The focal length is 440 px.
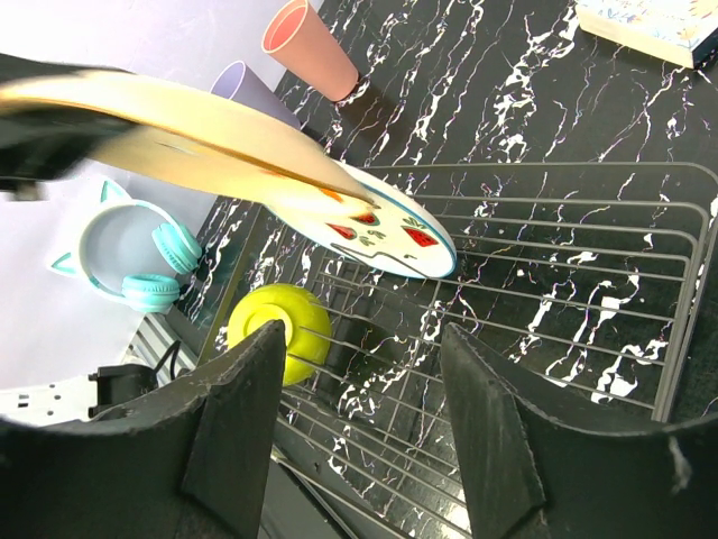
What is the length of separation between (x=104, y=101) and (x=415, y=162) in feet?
1.276

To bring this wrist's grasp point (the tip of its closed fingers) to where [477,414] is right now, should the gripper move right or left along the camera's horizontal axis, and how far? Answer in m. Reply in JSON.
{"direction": "right", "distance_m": 0.027}

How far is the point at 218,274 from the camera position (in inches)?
28.08

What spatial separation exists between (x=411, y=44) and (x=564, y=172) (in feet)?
1.091

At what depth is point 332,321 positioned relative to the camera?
52.1cm

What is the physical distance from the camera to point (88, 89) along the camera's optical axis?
0.190 m

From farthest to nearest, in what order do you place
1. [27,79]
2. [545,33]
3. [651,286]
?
[545,33] → [651,286] → [27,79]

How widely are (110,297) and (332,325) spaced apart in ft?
1.413

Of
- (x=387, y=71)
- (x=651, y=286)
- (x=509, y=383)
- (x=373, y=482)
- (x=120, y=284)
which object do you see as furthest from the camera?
(x=120, y=284)

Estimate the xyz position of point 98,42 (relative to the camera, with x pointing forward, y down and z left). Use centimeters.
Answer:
(64.1, -34.3, 39.2)

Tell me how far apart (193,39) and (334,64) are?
275 millimetres

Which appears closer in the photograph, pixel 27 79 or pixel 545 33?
pixel 27 79

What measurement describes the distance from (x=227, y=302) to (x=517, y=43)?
0.517 metres

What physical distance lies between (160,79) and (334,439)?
0.625 metres

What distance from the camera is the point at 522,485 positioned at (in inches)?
2.73

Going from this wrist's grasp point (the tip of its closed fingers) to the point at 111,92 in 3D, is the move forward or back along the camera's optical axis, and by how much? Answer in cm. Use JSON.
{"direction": "forward", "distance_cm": 3.8}

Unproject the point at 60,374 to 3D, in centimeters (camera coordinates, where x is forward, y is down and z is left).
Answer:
(75.4, 17.4, 52.7)

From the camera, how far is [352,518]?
0.418 m

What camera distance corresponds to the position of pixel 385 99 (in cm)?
60.6

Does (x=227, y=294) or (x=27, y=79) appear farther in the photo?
(x=227, y=294)

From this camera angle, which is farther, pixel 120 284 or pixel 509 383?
pixel 120 284

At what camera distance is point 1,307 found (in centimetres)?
66.8

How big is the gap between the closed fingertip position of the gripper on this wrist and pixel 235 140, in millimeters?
110

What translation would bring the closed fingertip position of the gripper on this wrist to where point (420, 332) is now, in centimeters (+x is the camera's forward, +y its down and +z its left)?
(29.2, 3.9, -5.9)

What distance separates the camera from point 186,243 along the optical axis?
0.725 m

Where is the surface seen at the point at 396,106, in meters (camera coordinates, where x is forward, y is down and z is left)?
(0.586, -0.225, -0.044)

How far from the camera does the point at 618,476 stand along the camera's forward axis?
0.159 ft
